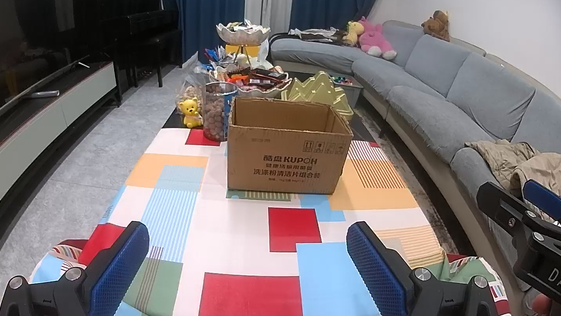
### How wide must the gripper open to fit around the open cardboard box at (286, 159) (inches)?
About 9.0 inches across.

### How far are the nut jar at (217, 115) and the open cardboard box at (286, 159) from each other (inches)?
Roughly 9.7 inches.

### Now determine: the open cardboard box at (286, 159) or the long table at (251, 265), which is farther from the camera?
The open cardboard box lies farther out.

